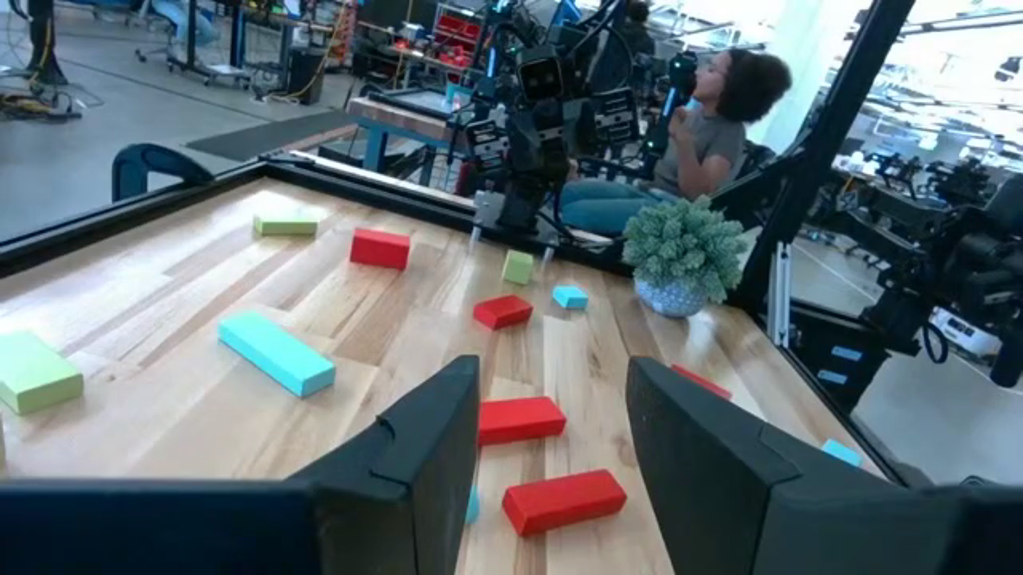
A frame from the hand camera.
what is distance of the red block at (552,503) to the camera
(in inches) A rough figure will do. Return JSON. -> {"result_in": 12}
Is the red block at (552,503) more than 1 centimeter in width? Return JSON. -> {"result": true}
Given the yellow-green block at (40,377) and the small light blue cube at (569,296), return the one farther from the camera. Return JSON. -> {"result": "small light blue cube"}
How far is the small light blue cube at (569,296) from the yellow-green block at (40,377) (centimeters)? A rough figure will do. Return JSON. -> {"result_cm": 45}
